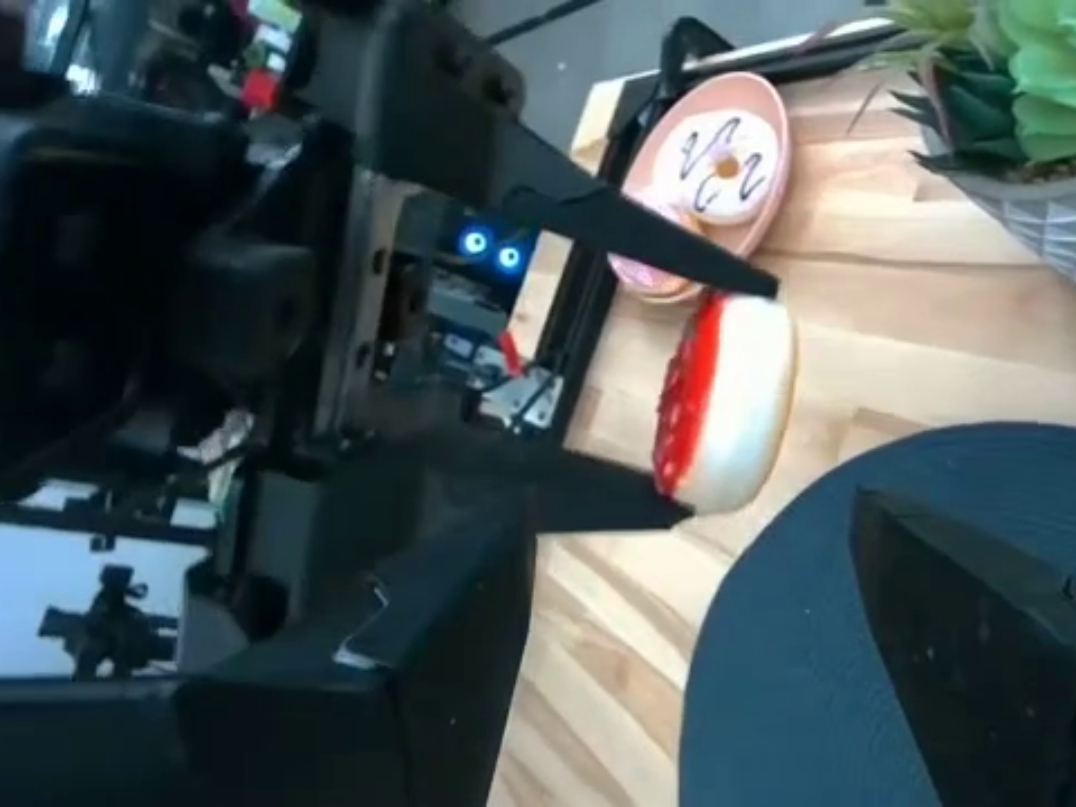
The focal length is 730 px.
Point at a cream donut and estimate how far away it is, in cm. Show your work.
Pixel: (725, 404)
Edges: (699, 511), (752, 298)
Size in pixels = √((752 − 699)² + (511 − 298)²) = 219 px
True size ≈ 4.1 cm
Depth = focal length × true size / size in pixels = 730 × 4.1 / 219 = 13.7 cm
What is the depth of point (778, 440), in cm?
13.1
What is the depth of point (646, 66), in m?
2.436
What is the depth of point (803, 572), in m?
0.443
